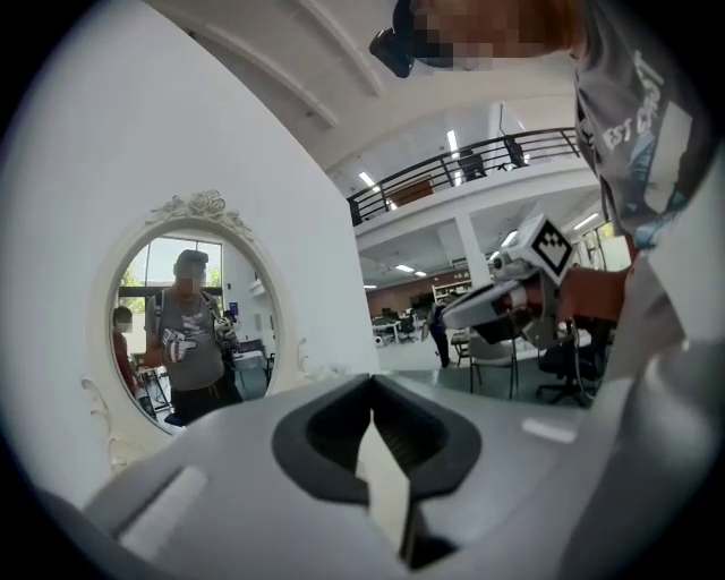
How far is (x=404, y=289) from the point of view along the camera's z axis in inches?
222.57

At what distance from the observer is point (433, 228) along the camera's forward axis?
2884 millimetres

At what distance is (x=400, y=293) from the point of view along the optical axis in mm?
5668

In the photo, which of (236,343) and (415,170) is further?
(415,170)

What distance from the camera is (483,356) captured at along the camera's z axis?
143.5 centimetres

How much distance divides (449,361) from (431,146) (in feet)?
18.179

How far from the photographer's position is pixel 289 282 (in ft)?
1.879

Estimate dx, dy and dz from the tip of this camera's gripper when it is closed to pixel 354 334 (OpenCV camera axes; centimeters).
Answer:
(-6.0, 18.9, 76.9)

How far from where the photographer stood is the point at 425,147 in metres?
3.829

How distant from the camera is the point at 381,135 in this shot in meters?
3.390

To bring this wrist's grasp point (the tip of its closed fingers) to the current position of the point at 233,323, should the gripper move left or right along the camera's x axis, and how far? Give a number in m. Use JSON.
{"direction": "left", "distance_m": 0.369}

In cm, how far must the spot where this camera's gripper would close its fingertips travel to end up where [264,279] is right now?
51.5

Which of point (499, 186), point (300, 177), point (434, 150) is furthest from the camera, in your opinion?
point (434, 150)

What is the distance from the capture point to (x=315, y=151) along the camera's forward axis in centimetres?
382.6

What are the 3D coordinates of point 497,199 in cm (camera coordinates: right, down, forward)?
(206.8, -137.8, 204.2)

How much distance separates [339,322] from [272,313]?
1.110ft

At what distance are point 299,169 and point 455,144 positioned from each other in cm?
535.1

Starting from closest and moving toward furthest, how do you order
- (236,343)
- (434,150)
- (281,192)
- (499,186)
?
1. (236,343)
2. (281,192)
3. (499,186)
4. (434,150)

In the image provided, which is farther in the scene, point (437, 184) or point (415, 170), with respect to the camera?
point (415, 170)

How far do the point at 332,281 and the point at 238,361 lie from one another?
53.2cm

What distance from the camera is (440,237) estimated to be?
334.8 cm

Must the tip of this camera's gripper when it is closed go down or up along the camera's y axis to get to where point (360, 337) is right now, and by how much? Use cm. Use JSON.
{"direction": "down", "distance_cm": 21.6}

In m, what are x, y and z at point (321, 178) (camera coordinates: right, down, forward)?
(-0.273, -0.711, 0.961)

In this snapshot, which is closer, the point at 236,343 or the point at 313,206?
the point at 236,343

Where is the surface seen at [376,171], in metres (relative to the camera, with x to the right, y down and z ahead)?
(0.395, -3.606, 4.596)

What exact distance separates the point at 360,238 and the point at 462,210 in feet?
6.706

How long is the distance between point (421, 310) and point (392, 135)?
5.124m
